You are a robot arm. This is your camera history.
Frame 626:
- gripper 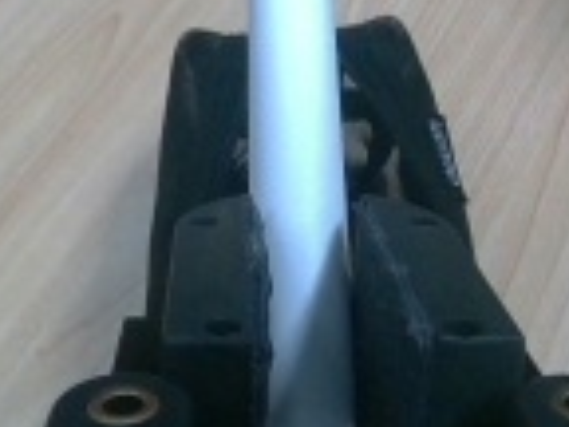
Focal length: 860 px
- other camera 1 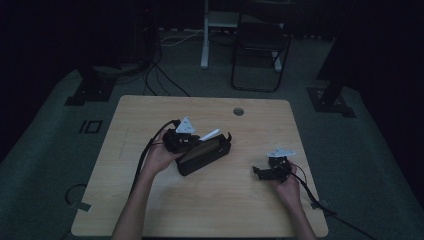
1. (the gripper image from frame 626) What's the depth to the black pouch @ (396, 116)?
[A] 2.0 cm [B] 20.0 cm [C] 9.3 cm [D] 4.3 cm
[B]
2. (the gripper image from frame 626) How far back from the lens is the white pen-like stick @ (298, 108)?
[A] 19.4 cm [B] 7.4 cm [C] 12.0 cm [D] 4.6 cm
[C]
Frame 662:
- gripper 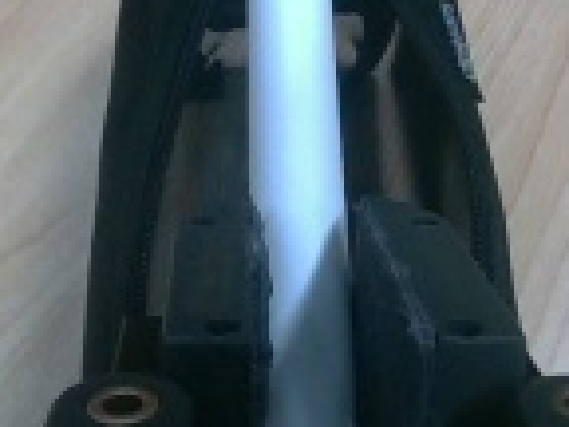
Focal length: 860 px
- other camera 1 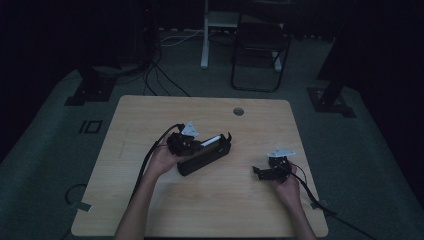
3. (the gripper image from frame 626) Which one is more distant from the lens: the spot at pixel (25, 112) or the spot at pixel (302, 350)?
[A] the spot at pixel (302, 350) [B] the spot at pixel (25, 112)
[B]
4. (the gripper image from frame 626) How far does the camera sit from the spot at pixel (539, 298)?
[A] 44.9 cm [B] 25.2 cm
[B]
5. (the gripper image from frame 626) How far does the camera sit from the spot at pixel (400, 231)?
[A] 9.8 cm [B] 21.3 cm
[A]
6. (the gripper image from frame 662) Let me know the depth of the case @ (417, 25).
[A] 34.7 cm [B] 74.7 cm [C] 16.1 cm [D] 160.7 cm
[C]
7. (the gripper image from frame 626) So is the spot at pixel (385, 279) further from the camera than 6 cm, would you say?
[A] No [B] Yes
[B]
